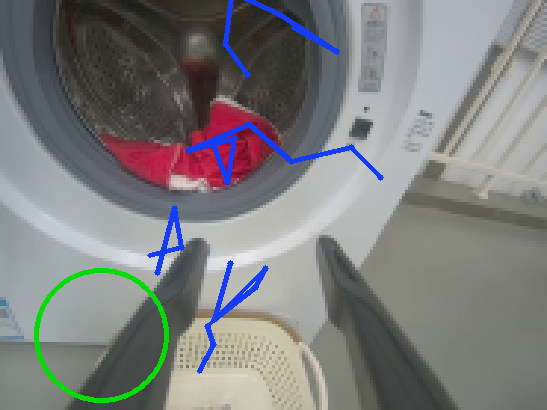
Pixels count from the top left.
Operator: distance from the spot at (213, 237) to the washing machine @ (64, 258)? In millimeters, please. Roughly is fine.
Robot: 190 millimetres
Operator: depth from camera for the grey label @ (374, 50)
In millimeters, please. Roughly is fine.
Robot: 291 millimetres
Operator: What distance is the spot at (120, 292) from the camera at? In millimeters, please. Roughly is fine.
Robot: 382 millimetres
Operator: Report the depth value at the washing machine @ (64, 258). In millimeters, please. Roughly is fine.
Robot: 336 millimetres
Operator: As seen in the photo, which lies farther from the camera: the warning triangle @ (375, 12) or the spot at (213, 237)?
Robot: the spot at (213, 237)
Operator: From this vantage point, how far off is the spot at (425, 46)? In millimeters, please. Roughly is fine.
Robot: 282 millimetres
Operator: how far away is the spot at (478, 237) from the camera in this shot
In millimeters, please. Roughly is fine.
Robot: 1362 millimetres
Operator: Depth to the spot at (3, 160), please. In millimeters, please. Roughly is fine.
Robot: 276 millimetres
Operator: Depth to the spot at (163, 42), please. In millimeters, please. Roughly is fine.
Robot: 556 millimetres
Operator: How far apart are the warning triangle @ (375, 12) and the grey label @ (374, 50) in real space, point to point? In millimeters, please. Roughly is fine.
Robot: 32 millimetres
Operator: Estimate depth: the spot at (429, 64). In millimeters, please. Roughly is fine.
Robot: 292 millimetres
